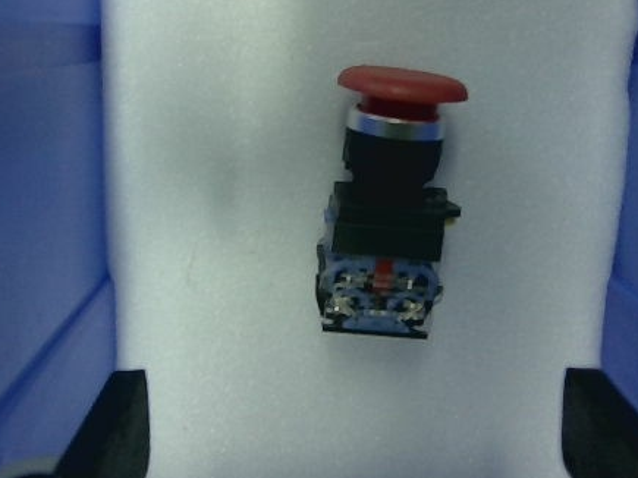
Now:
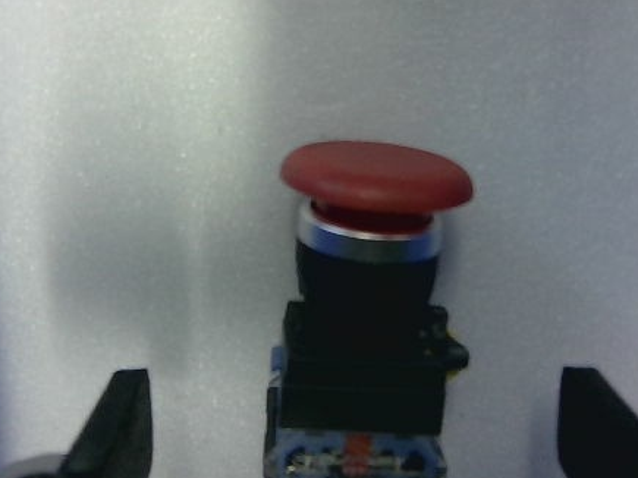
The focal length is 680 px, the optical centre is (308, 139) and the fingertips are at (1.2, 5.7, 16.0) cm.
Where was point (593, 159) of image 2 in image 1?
[554, 86]
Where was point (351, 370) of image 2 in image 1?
[381, 214]
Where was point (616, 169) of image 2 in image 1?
[570, 94]
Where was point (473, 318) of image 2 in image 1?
[464, 200]
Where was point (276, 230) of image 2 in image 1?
[327, 131]
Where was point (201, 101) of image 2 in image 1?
[279, 37]
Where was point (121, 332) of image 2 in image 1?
[212, 202]
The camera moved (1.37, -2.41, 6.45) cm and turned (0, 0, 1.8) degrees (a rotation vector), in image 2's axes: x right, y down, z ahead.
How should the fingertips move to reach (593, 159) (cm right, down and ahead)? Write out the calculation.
Match in image 1: (554, 86)
Lens distortion: small
With the camera's turn undone = (554, 86) rotated by (0, 0, -1.8) degrees = (552, 78)
Shift in y = 78 - 159 = -81 px
Pixels from centre = 78 - 139 = -61 px
Depth = (focal length * move down - pixels from centre * move ahead) / shift = (680 * (-2.41) - (-61) * 6.45) / (-81) = (-1638.8 - (-393.45)) / (-81) = -1245.35 / (-81) = 15.4 cm
Right of the camera = (x - centre x) * depth / focal length = (593 - 308) * 15.4 / 680 = 6.5 cm
Down from the camera = (y - centre y) * depth / focal length = (159 - 139) * 15.4 / 680 = 0.5 cm
From the fingertips = (right, down, depth) - fingertips = (6.5, 0.5, 15.4) - (1.2, 5.7, 16.0) = (5.3, -5.2, -0.6) cm
Between the fingers? no
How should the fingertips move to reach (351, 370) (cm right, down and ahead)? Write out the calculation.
Match in image 1: (381, 214)
Lens distortion: small
With the camera's turn undone = (381, 214) rotated by (0, 0, -1.8) degrees = (383, 212)
Shift in y = 212 - 370 = -158 px
Pixels from centre = 212 - 139 = 73 px
Depth = (focal length * move down - pixels from centre * move ahead) / shift = (680 * (-2.41) - 73 * 6.45) / (-158) = (-1638.8 - 470.85) / (-158) = -2109.65 / (-158) = 13.4 cm
Right of the camera = (x - centre x) * depth / focal length = (351 - 308) * 13.4 / 680 = 0.8 cm
Down from the camera = (y - centre y) * depth / focal length = (370 - 139) * 13.4 / 680 = 4.6 cm
From the fingertips = (right, down, depth) - fingertips = (0.8, 4.6, 13.4) - (1.2, 5.7, 16.0) = (-0.4, -1.1, -2.6) cm
Between the fingers? maybe
